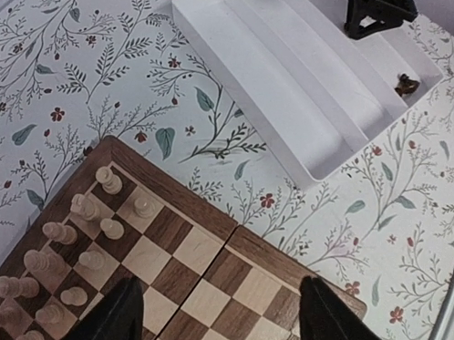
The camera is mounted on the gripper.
Should the TCP slide left or right to align with the white tray located at (314, 88)? Use a full sentence. -> To bring the tool in line with the white tray located at (314, 88), nudge it right.
Estimate the camera's range to the white tray located at (314, 88). Report lengths in cm. Use a full sentence. -> In this image, the depth of the white tray located at (314, 88) is roughly 32.6 centimetres.
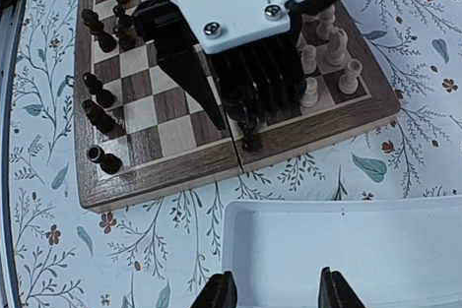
Should the TCP slide left or right to align with the white tray located at (449, 272)? Use a full sentence. -> To bring the tool in line with the white tray located at (449, 272), nudge it right.
Estimate the camera's range to the white tray located at (449, 272). Report lengths in cm. Use a full sentence. -> In this image, the depth of the white tray located at (449, 272) is roughly 22.8 centimetres.
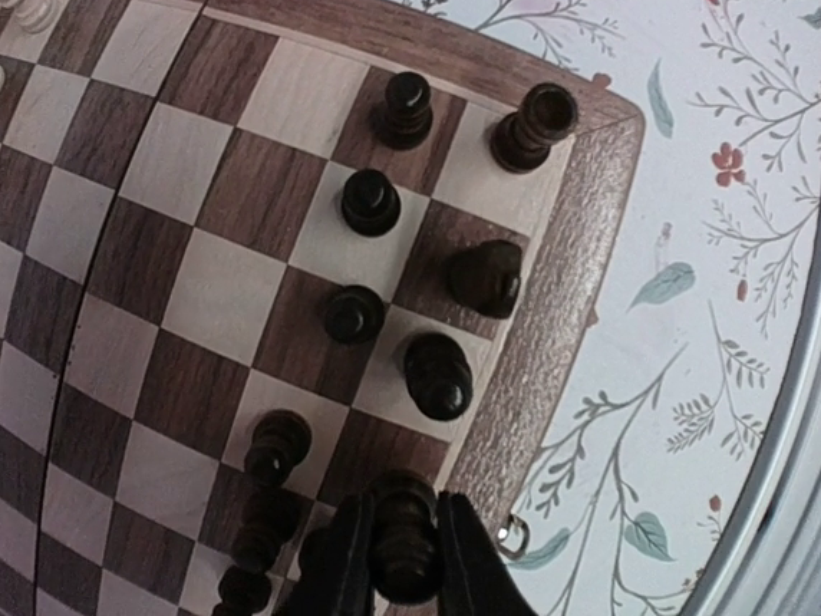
Should the TCP slide left or right to align with the board located at (157, 243)? Use a full sentence. -> To bring the tool in line with the board located at (157, 243), nudge it left.
Estimate the camera's range to the board located at (157, 243). Report lengths in cm. Use a full sentence. -> In this image, the depth of the board located at (157, 243) is roughly 12.8 centimetres.
